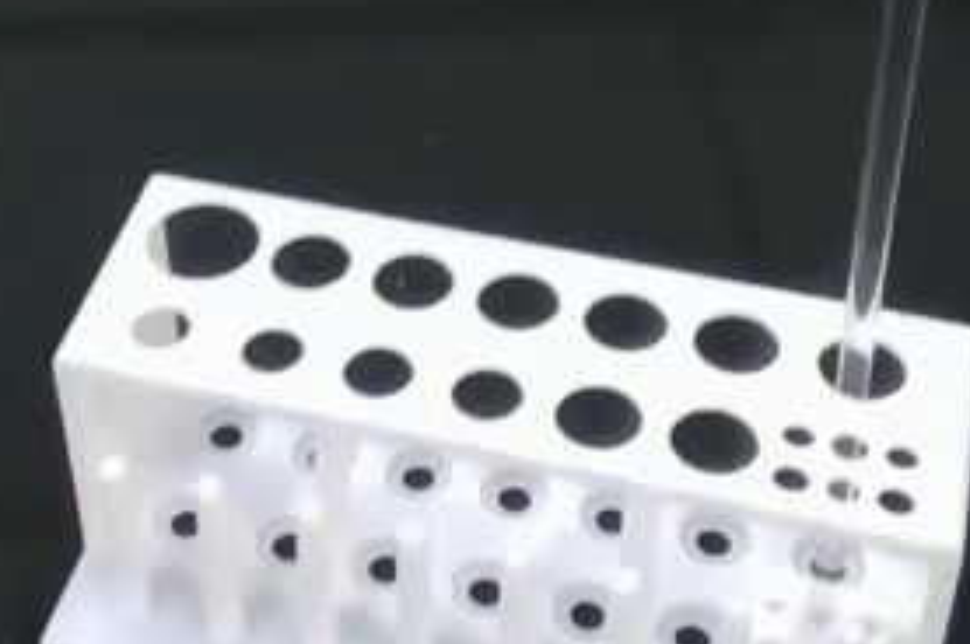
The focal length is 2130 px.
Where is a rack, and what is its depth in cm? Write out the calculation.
Location: (509, 544)
Edge pixels: (66, 432), (954, 597)
Span in the image = sqrt((954 - 66)**2 + (597 - 432)**2) = 903 px
Physical span ~ 22.7 cm
Depth = focal length * physical span / span in the image = 2130 * 22.7 / 903 = 53.5 cm
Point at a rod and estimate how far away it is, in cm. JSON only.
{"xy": [884, 141], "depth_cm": 46.0}
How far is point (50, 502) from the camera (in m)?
0.619
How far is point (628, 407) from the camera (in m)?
0.536
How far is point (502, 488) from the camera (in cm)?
52.8
